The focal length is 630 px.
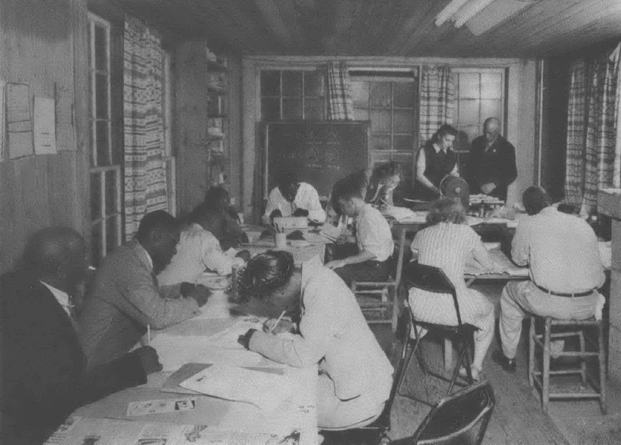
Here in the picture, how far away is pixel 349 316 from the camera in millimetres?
2584

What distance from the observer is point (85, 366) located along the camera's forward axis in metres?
2.33

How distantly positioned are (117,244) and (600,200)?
144 inches

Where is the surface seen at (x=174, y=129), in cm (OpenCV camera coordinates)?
(-145, -99, 673)

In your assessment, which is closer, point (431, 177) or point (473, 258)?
point (473, 258)

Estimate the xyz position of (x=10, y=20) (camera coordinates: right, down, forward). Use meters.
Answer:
(-1.34, -0.90, 2.82)

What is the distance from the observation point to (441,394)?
4.13m

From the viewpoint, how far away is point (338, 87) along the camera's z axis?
27.6 ft

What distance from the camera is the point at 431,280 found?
148 inches

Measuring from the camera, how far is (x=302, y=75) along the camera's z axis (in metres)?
8.62

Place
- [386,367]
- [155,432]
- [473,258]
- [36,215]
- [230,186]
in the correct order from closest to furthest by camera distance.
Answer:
[155,432], [386,367], [36,215], [473,258], [230,186]

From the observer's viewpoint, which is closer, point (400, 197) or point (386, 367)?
point (386, 367)

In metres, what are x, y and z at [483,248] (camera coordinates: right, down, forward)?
(1.16, 0.18, 4.24)

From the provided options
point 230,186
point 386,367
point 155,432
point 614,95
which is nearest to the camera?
point 155,432

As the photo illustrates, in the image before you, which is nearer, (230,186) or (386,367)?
(386,367)

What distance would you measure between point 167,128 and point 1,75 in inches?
158

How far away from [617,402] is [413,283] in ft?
4.92

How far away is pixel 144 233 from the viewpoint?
3.11m

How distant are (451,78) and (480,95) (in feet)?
1.80

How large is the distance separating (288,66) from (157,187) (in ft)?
11.7

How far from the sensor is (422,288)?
12.4ft

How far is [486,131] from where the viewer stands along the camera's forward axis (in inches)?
309

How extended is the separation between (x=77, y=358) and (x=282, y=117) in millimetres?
6761
